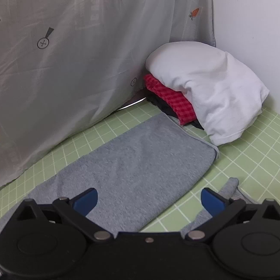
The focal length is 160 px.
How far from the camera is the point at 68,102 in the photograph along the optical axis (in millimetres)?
397

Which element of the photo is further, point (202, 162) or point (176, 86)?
point (176, 86)

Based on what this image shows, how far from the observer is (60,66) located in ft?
1.058

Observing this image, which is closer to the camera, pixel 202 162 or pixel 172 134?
pixel 202 162

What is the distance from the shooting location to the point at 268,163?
0.857 ft

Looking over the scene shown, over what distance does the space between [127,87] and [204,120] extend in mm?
247

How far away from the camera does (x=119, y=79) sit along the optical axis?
1.386 ft

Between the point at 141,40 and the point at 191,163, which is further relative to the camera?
the point at 141,40

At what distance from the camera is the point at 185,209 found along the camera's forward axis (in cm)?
24.1

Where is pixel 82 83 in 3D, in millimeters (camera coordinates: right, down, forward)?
(-154, -151, 385)

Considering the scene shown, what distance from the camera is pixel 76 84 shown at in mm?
377

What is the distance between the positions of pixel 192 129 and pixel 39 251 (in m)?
0.394

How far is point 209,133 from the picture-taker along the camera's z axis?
326 mm

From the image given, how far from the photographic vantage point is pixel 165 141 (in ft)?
1.235

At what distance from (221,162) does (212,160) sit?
0.070 feet

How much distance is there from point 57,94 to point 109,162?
0.731 ft

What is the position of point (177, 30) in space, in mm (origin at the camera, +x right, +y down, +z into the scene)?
(112, -352, 412)
